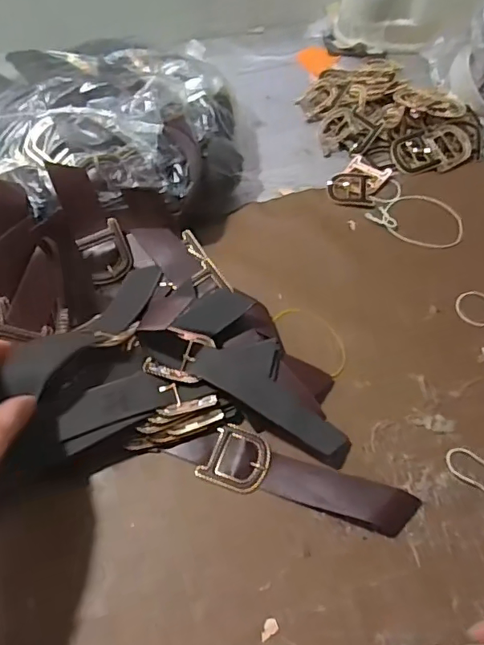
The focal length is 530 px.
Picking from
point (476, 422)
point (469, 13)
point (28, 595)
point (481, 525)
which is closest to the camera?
point (28, 595)

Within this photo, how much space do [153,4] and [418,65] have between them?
0.353 m

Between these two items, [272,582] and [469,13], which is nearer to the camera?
[272,582]

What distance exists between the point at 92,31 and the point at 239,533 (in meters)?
0.634

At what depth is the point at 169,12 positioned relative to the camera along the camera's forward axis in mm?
692

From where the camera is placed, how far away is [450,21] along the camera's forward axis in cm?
66.5

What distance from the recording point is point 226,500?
39.3 centimetres

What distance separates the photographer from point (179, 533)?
0.382 m

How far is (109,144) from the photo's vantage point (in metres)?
0.466

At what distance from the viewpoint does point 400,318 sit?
48.9cm

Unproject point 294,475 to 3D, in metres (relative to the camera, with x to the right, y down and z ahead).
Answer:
(0.040, 0.118, 0.405)

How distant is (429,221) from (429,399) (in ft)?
0.697

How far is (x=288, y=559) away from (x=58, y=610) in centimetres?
16.0

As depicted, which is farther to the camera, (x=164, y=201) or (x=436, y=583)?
(x=164, y=201)

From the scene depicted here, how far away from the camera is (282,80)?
2.246 ft

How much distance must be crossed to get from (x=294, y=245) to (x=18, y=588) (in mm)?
381

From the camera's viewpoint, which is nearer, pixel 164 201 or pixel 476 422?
pixel 476 422

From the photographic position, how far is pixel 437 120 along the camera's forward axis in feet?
2.008

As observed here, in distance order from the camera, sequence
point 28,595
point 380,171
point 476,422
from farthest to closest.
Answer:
point 380,171, point 476,422, point 28,595

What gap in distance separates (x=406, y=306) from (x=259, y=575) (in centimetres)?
27.4

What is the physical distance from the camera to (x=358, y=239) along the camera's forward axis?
53.9cm

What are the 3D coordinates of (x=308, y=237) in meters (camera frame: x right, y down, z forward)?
(0.069, -0.089, 0.546)

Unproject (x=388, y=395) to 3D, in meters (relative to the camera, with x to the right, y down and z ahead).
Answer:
(0.124, 0.062, 0.446)
